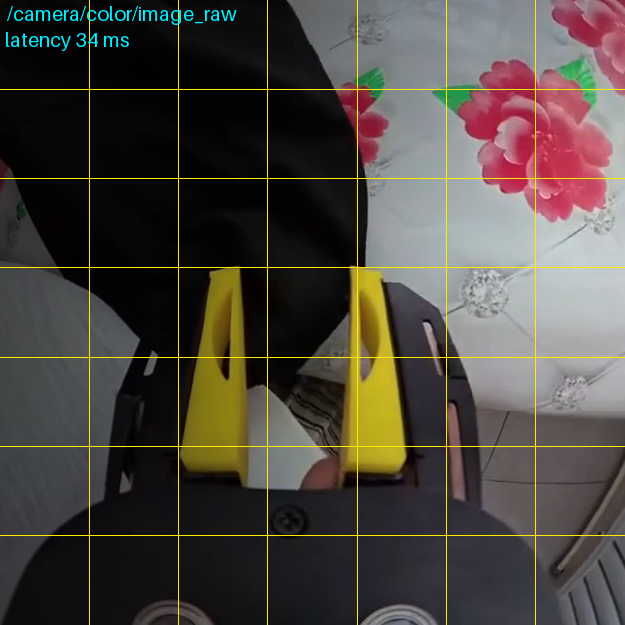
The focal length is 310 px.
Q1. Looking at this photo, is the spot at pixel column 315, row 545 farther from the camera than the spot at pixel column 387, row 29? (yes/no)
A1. no

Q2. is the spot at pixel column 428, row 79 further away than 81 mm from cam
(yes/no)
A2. yes

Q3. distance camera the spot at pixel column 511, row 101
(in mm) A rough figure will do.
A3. 187

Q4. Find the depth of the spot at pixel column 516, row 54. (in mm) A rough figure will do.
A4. 177

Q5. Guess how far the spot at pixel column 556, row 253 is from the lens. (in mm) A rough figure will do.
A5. 195

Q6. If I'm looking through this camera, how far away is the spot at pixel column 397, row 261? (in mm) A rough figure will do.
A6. 223

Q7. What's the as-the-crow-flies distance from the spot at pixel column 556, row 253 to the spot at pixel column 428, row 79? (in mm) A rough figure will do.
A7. 168

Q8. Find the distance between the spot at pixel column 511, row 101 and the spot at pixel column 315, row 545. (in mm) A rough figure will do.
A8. 295

